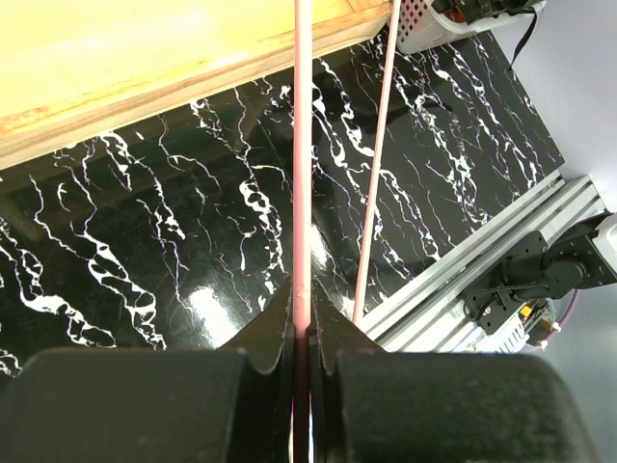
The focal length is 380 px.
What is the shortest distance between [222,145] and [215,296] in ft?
0.549

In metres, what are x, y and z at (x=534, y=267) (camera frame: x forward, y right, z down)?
(0.488, 0.294, 0.043)

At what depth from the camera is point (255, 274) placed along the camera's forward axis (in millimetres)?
401

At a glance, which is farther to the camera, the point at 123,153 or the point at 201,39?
the point at 201,39

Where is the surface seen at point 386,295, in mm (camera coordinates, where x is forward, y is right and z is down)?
(461, 93, 74)

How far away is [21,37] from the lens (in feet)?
1.166

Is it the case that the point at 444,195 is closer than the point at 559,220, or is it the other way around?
the point at 444,195

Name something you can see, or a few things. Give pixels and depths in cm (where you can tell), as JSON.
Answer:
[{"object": "aluminium rail", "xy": [463, 269], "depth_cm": 52.3}, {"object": "bare pink hanger", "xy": [302, 146]}]

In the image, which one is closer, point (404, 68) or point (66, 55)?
point (66, 55)

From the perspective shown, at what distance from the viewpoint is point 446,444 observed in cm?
2.9

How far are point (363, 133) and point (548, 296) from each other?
319 millimetres

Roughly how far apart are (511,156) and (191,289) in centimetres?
54.8

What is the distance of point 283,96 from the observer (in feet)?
1.529

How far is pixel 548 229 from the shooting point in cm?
61.4

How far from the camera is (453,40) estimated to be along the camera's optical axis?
23.26 inches

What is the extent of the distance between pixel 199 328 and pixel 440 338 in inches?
11.77

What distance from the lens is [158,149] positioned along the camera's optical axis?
1.278ft

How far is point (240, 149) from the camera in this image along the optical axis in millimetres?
427
